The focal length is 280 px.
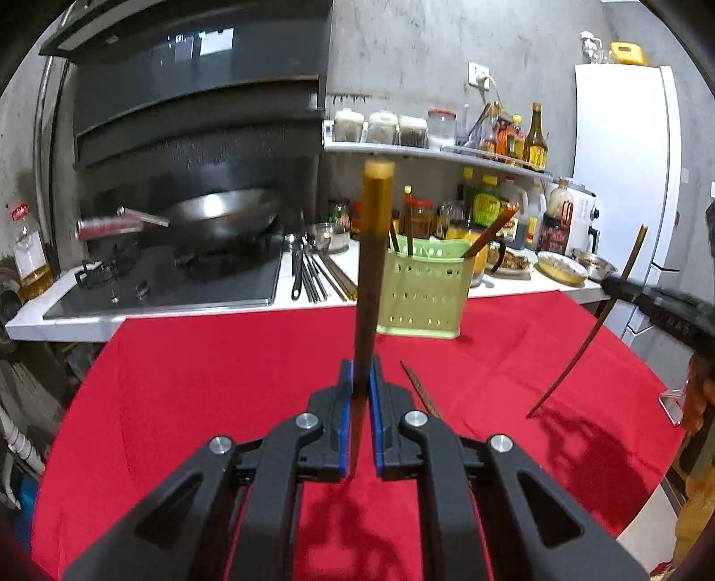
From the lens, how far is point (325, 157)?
73.7cm

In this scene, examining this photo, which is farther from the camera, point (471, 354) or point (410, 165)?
point (410, 165)

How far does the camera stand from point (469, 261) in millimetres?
348

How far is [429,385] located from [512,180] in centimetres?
85.7

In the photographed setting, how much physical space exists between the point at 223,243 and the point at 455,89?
84.8 centimetres

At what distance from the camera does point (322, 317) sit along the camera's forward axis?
442mm

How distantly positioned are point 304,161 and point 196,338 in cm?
59.0

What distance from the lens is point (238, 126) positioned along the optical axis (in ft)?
2.047

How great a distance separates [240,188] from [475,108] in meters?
0.818

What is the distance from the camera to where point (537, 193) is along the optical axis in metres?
0.801

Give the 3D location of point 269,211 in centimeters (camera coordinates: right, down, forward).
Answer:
(-18.4, -18.9, 54.0)

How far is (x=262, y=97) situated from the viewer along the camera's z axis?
1.897ft

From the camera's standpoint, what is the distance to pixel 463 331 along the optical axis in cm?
42.3

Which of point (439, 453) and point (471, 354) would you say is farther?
point (471, 354)

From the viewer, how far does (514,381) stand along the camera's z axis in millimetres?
321

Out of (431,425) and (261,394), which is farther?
(261,394)

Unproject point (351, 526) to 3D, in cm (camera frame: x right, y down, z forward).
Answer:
(-0.4, 18.7, 17.3)
